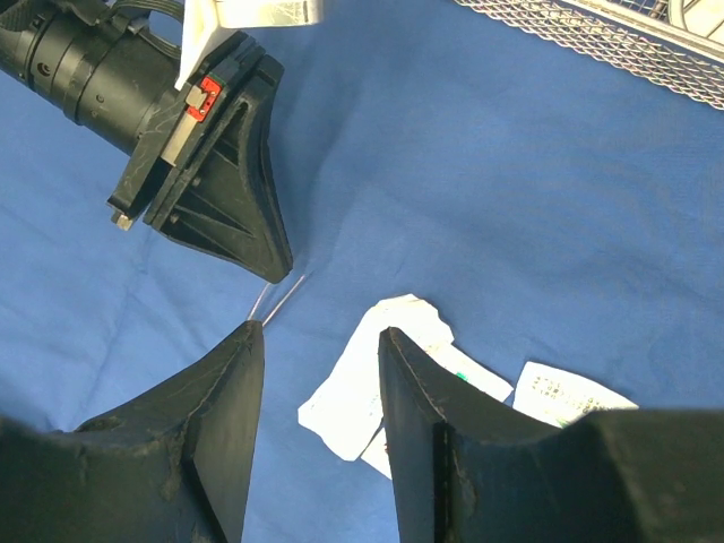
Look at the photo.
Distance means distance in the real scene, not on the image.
Straight-line distance, the spot at <655, 325> to the spot at <369, 350>: 15.5 centimeters.
Straight-line distance, the spot at <223, 120> to the spot at <563, 179>: 18.3 centimeters.
Straight-line distance, the spot at <40, 226> to the spot at <243, 240>: 21.1 centimeters.
The spot at <40, 226> lies at roughly 36.9 centimeters from the camera.
The depth of the spot at <243, 240> is 27.4 centimeters.
Judging by eye, the spot at <472, 338> is 29.1 centimeters from the camera.
